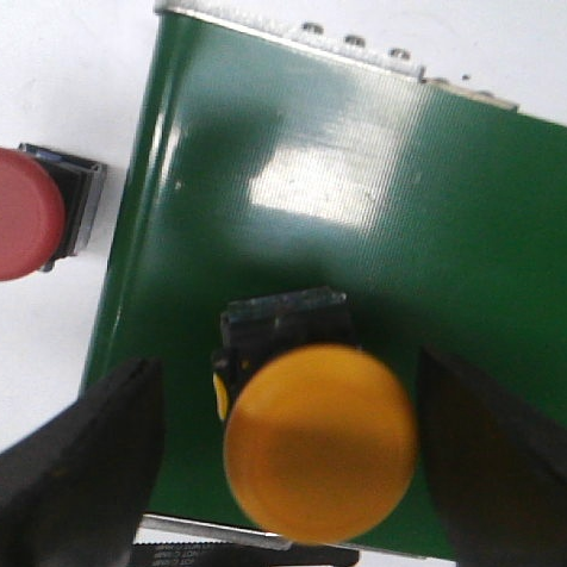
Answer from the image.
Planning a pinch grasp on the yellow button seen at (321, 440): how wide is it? About 40mm, judging by the image.
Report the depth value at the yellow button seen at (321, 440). Approximately 119mm.
